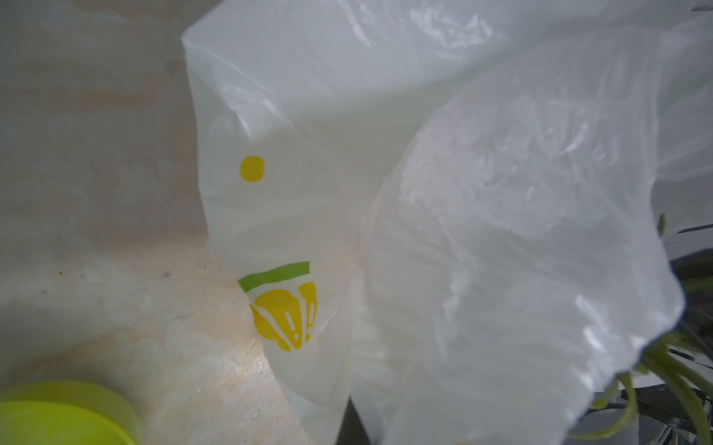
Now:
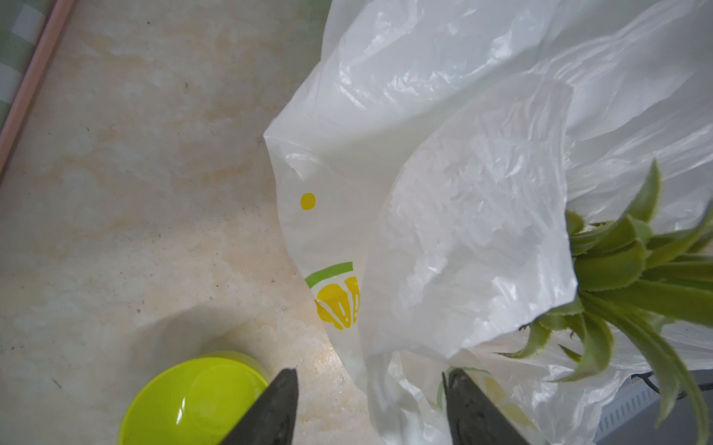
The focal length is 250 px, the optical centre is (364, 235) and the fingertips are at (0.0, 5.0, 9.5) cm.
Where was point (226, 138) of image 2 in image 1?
[111, 45]
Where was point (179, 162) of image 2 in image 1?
[7, 57]
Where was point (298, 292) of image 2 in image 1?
[206, 293]
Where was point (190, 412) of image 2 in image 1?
out of view
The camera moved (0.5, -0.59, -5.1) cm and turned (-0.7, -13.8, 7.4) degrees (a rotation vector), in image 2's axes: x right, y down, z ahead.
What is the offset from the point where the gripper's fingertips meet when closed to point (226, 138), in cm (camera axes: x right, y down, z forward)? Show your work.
In image 1: (111, 45)
Lens distortion: small
Corrected for the turn = (111, 45) rotated by (0.7, 13.8, -7.4) degrees = (192, 101)
Disparity in y = 101 - 138 = -37 px
Pixels from centre = 101 - 235 = -134 px
Depth = (focal length · move down - pixels from centre · move ahead) / disparity = (250 · (-0.59) - (-134) · (-5.1)) / (-37) = (-147.5 - 683.4) / (-37) = -830.9 / (-37) = 22.5 cm
Right of the camera ≈ -12.5 cm
Down from the camera ≈ -8.2 cm
From the fingertips = (right, down, depth) - fingertips = (-12.5, -8.2, 22.5) - (0.0, 5.0, 9.5) = (-12.5, -13.2, 13.0) cm
Is that point where the fingertips would close? no
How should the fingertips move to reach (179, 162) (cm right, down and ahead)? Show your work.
In image 1: (7, 57)
Lens distortion: small
Corrected for the turn = (7, 57) rotated by (0.7, 13.8, -7.4) degrees = (130, 130)
Disparity in x = 130 - 179 = -49 px
Pixels from centre = 130 - 364 = -234 px
Depth = (focal length · move right - pixels from centre · move ahead) / disparity = (250 · 0.5 - (-234) · (-5.1)) / (-49) = (125 - 1193.4) / (-49) = -1068.4 / (-49) = 21.8 cm
Right of the camera ≈ -16.2 cm
Down from the camera ≈ -6.0 cm
From the fingertips = (right, down, depth) - fingertips = (-16.2, -6.0, 21.8) - (0.0, 5.0, 9.5) = (-16.2, -11.0, 12.3) cm
Is that point where the fingertips would close? no
